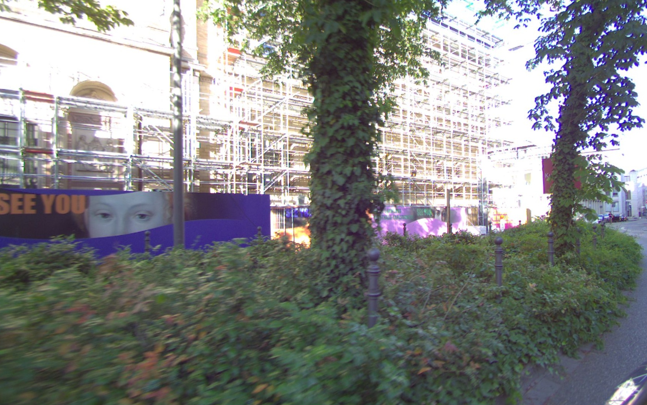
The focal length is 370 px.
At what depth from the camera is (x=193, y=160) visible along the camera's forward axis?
16950 mm

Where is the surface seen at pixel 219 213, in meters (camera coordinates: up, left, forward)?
(-0.26, 2.48, 8.91)

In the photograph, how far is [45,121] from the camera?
1656cm

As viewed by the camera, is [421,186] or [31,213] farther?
[421,186]

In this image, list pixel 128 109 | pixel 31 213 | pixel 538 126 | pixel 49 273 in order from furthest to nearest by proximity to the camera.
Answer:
1. pixel 128 109
2. pixel 538 126
3. pixel 31 213
4. pixel 49 273

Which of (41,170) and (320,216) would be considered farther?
(41,170)

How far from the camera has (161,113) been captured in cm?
1711

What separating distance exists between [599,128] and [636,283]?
10.3 feet

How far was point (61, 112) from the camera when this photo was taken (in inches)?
633

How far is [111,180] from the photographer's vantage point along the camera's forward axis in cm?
1788

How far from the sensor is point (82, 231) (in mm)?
7368

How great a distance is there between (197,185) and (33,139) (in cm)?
718

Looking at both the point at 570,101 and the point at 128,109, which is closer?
the point at 570,101

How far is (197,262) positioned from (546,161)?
14498 mm

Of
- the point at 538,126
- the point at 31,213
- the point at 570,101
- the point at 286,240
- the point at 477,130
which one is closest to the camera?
the point at 286,240

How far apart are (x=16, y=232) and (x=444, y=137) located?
104ft

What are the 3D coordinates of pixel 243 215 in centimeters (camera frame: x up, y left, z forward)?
(-31, 198, 928)

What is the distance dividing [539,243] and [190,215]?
771cm

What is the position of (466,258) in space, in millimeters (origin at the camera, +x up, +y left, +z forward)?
(-885, -2347, 6058)

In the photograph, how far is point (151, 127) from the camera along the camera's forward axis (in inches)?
705

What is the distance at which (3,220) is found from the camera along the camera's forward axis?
6.73 meters

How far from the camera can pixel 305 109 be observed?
4102 millimetres

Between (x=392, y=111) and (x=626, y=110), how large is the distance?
598 cm
